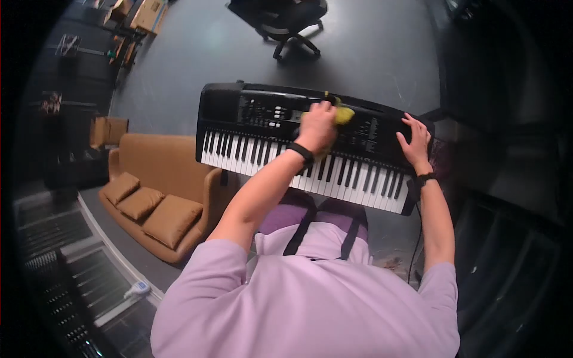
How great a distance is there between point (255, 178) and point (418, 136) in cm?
49.1

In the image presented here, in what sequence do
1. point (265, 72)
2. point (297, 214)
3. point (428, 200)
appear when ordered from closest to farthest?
point (428, 200) → point (297, 214) → point (265, 72)

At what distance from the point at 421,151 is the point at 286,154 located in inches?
15.99

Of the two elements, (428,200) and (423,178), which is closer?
(428,200)

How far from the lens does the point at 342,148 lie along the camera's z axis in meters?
0.580

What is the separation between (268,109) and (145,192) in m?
1.690

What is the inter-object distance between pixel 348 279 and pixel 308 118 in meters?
0.406

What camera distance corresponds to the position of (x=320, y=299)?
0.791 feet

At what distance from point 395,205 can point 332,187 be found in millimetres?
248

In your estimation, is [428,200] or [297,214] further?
[297,214]

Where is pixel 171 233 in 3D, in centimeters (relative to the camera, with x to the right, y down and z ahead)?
(-81.4, 38.4, 101.0)

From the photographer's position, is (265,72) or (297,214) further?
(265,72)

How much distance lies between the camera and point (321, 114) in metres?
0.470

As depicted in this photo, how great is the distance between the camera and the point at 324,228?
547mm

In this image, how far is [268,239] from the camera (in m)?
0.562

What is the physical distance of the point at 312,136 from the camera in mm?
457

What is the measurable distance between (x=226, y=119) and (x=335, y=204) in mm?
608

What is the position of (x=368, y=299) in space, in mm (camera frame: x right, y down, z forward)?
(132, 209, 239)

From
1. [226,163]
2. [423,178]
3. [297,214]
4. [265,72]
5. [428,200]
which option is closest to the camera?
[428,200]

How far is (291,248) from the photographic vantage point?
452 millimetres

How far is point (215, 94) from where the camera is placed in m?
0.644

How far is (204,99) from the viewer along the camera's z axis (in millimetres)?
662

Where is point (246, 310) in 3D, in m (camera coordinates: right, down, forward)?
(-0.055, 0.166, 0.178)
